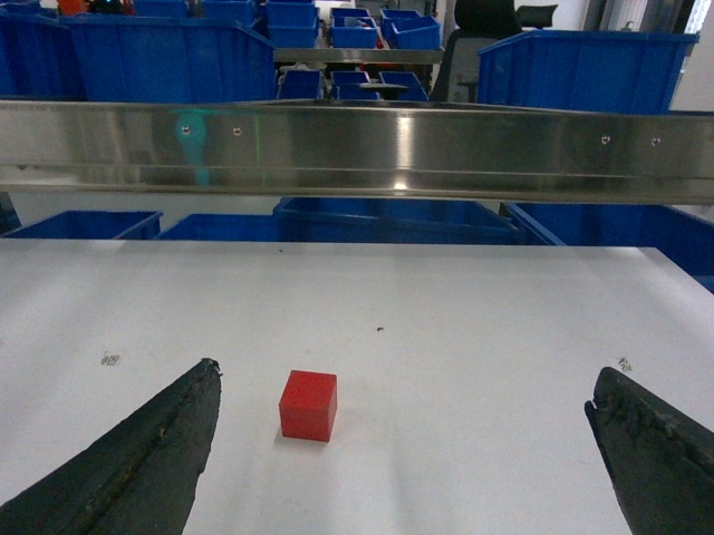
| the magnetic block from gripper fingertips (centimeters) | 22.4 |
